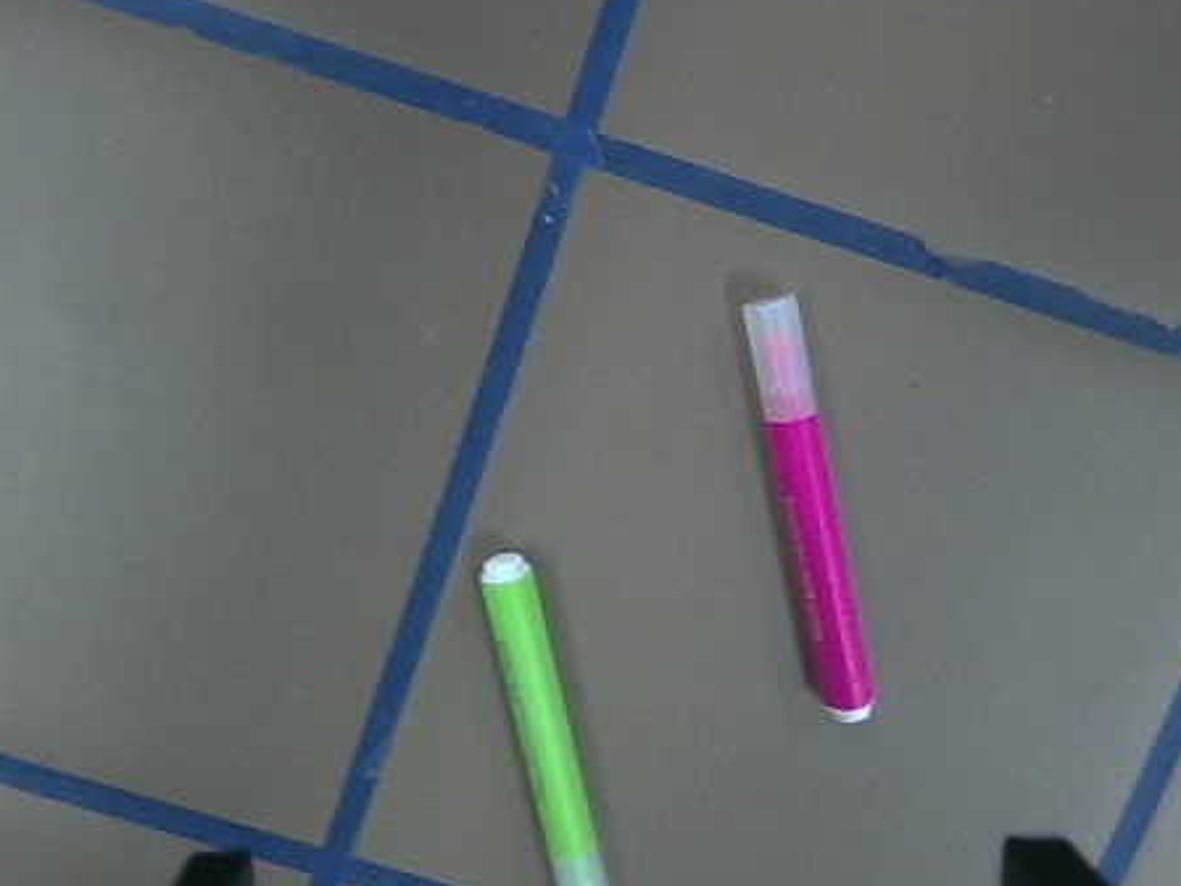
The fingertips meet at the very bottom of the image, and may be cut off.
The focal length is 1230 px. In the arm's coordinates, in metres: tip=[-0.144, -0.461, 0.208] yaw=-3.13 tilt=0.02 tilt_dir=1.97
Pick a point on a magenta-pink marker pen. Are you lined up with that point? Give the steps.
Magenta-pink marker pen: at (831, 628)
Spot straight below the gripper: (566, 531)
Offset right in the picture ~ 0.077 m
Offset up in the picture ~ -0.029 m
Picture right, in the arm's axes = (cos(yaw), sin(yaw)) = (cos(-3.13), sin(-3.13)) = (-1.000, -0.012)
Picture up, in the arm's axes = (-sin(yaw), cos(yaw)) = (0.012, -1.000)
Move = offset right * picture right + offset up * picture up = 0.077 * (-1.000, -0.012) + (-0.029) * (0.012, -1.000) = (-0.077, 0.028) m
New position = tip + move = (-0.144, -0.461) + (-0.077, 0.028) = (-0.221, -0.433) m
Length of the move = sqrt((-0.077)**2 + 0.028**2) = 0.082 m
Lined up (within 0.02 m)? 0.082 >= 0.02, so no
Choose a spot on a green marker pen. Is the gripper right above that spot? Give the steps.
Green marker pen: at (510, 581)
Spot straight below the gripper: (566, 531)
Offset right in the picture ~ -0.017 m
Offset up in the picture ~ -0.012 m
Picture right, in the arm's axes = (cos(yaw), sin(yaw)) = (cos(-3.13), sin(-3.13)) = (-1.000, -0.012)
Picture up, in the arm's axes = (-sin(yaw), cos(yaw)) = (0.012, -1.000)
Move = offset right * picture right + offset up * picture up = -0.017 * (-1.000, -0.012) + (-0.012) * (0.012, -1.000) = (0.017, 0.012) m
New position = tip + move = (-0.144, -0.461) + (0.017, 0.012) = (-0.127, -0.449) m
Length of the move = sqrt(0.017**2 + 0.012**2) = 0.021 m
Lined up (within 0.02 m)? 0.021 >= 0.02, so no
